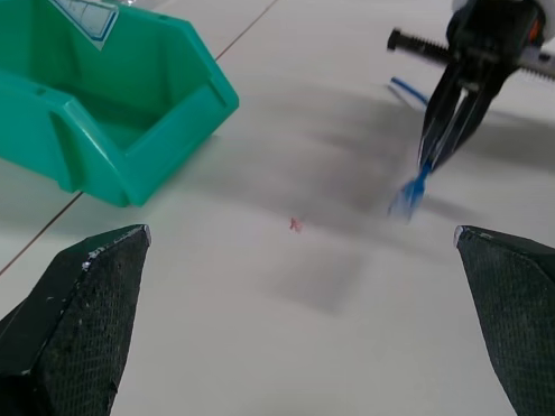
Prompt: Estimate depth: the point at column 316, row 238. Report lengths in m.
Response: About 0.262 m

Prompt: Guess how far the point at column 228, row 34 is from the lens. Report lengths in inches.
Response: About 17.0 in

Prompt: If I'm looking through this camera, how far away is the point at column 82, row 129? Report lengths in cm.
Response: About 21.8 cm

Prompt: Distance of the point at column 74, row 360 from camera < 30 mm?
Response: No

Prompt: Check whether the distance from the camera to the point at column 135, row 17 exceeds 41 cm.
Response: No

